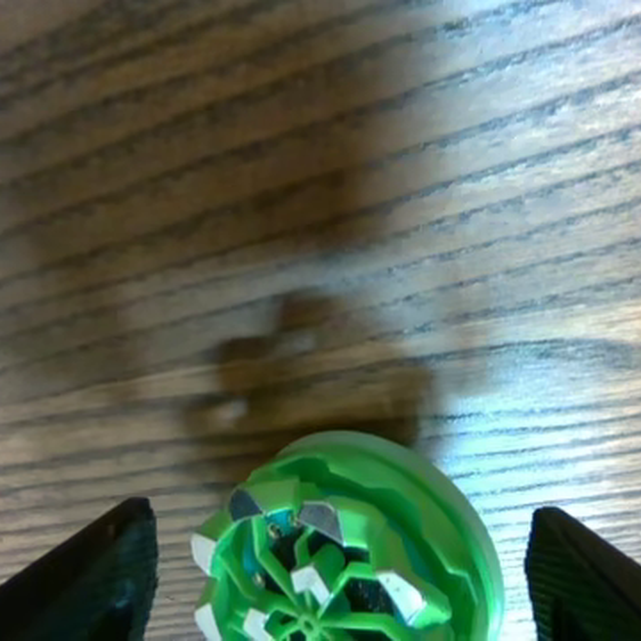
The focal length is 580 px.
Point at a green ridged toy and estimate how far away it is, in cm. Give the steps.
Location: (346, 545)
Endpoints: (194, 535), (486, 535)
Span in pixels = 486 − 194 = 292 px
True span ≈ 4.9 cm
Depth = focal length × true span / span in pixels = 580 × 4.9 / 292 = 9.7 cm
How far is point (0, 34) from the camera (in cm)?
8.2
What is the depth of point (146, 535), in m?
0.091
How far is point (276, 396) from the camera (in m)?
0.111
